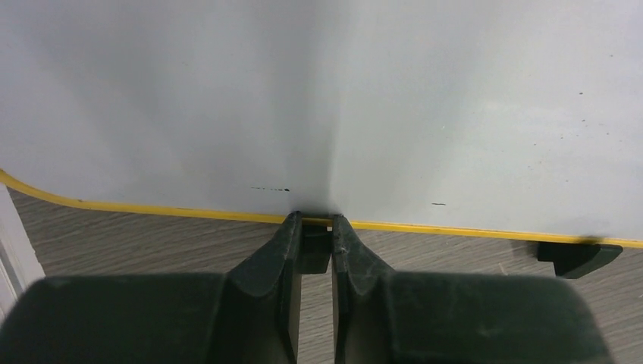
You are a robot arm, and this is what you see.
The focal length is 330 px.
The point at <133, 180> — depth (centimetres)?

around 14.3 cm

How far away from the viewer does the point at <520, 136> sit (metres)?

around 0.130 m

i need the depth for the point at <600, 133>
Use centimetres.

around 13.0 cm

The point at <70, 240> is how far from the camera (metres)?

around 0.164 m

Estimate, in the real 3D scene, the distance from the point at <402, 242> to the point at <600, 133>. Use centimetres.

around 10.0 cm

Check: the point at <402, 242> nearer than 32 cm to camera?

yes

